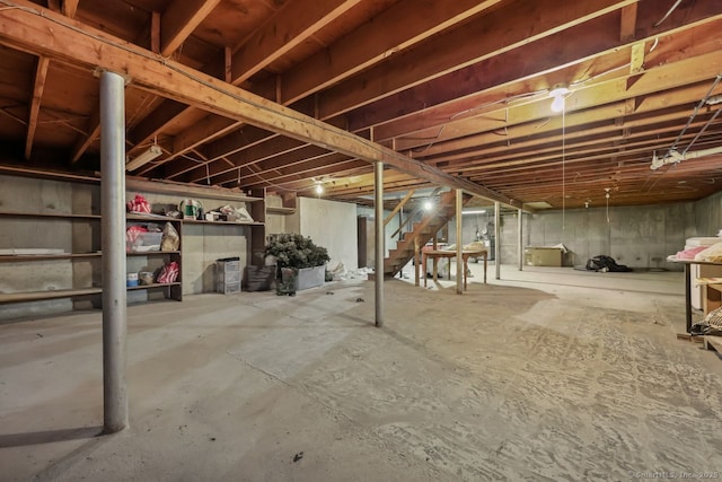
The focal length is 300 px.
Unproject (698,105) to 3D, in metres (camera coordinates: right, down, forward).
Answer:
(2.73, -1.09, 2.42)

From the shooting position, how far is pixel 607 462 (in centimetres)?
134

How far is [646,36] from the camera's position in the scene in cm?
164

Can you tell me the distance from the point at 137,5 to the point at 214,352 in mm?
2511

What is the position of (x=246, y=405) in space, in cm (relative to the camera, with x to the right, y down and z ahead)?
(-69, 100, 182)

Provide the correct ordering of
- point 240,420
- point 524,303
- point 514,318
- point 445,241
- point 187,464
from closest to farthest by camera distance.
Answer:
1. point 187,464
2. point 240,420
3. point 514,318
4. point 524,303
5. point 445,241

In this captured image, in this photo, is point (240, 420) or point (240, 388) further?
point (240, 388)

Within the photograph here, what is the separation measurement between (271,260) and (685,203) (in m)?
11.7

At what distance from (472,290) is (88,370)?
5.34m

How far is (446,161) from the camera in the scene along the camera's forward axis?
4.51m

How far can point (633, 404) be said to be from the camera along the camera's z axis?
179 centimetres

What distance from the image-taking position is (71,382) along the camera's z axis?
2127 mm

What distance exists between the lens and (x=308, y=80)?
2.21 meters

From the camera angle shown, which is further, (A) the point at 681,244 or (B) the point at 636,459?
(A) the point at 681,244

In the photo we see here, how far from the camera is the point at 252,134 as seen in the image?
3.38 m

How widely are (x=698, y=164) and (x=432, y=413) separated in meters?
5.81

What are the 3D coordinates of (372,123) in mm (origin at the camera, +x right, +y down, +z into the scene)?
(114, -1133, 2891)

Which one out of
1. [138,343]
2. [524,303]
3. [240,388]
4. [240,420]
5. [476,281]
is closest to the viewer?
[240,420]

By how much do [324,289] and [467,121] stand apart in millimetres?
3869

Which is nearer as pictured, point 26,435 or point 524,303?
point 26,435

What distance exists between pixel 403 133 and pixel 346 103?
869 mm

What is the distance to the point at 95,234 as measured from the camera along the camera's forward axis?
454cm

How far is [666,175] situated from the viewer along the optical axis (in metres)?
5.21
